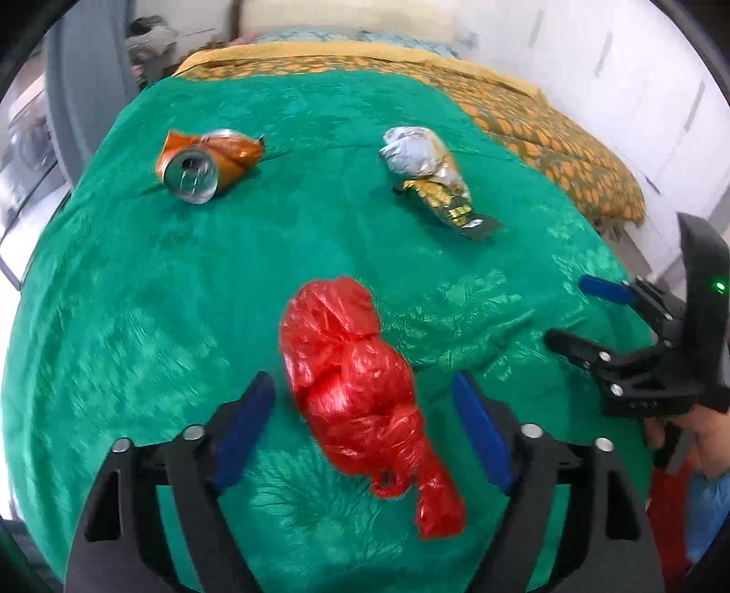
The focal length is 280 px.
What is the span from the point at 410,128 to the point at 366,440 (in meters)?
0.231

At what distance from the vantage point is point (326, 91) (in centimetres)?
37.1

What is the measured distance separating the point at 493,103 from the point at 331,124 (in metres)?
0.583

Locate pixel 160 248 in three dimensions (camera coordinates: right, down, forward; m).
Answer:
(-0.146, -0.041, 0.158)

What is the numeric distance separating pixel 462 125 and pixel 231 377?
49.7cm

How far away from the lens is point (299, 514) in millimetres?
92

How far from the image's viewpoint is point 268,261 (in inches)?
6.45

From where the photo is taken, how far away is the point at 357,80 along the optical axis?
434 mm

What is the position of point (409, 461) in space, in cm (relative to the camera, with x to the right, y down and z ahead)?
(1.6, 5.6, 8.8)

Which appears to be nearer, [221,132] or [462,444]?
[462,444]

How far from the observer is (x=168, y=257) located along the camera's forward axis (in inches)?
6.10

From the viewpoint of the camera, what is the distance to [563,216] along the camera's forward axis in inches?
10.30

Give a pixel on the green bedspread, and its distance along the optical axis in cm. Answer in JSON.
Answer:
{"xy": [137, 319], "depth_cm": 12.7}

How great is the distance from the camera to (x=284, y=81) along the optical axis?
0.395m

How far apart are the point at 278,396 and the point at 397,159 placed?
18.6 centimetres

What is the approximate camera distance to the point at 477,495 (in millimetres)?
103

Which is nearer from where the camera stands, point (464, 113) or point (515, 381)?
point (515, 381)

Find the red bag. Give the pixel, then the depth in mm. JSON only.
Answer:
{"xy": [356, 379], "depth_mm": 91}

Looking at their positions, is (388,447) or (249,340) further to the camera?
(249,340)
